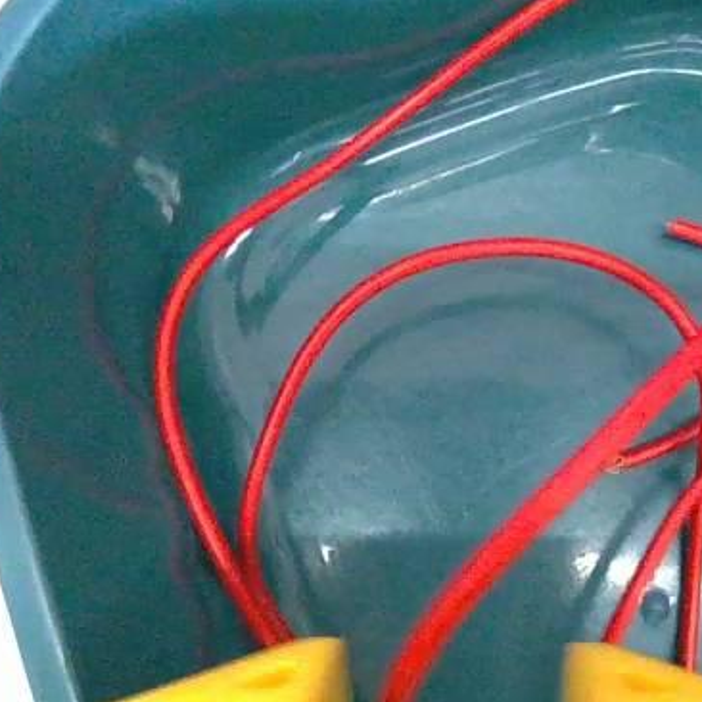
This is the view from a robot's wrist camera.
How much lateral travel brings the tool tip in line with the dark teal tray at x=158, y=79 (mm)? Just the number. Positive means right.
-46
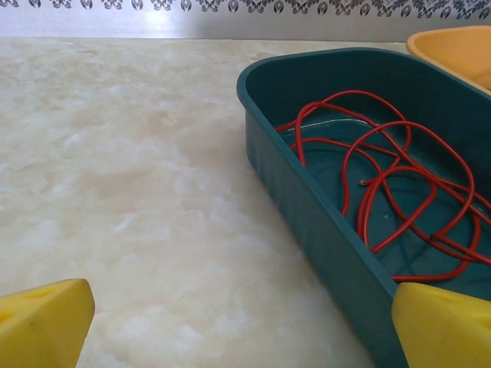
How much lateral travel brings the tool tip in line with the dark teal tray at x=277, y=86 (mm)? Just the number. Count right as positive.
26
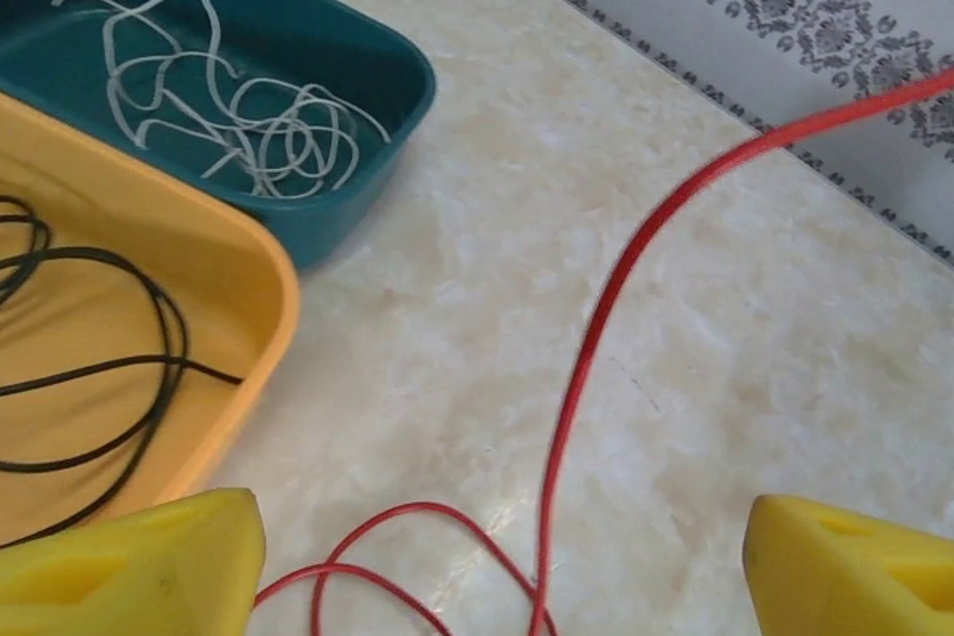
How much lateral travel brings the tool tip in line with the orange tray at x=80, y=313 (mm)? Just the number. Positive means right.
-183
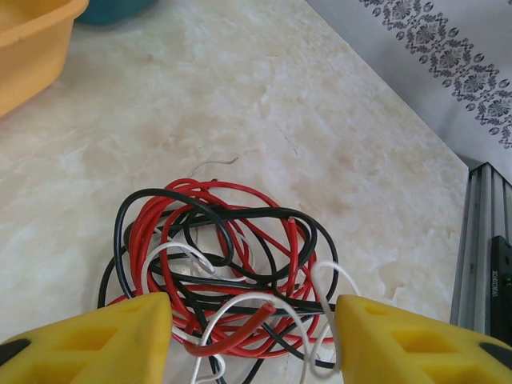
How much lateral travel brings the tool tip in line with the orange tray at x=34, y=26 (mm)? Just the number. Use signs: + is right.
-100
